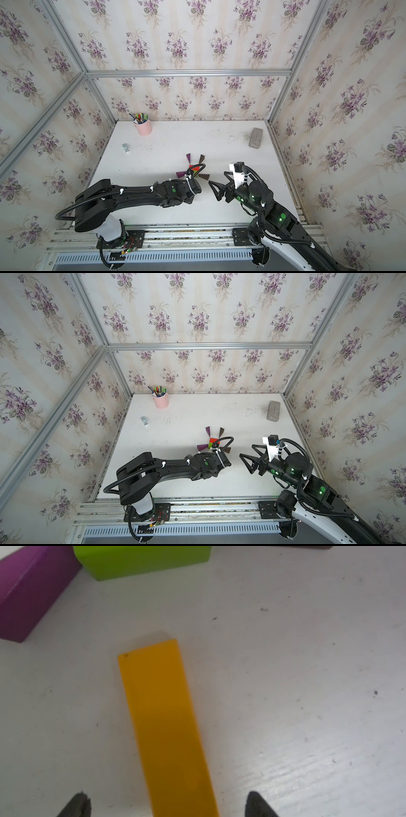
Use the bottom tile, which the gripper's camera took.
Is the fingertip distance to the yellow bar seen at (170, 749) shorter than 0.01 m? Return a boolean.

false

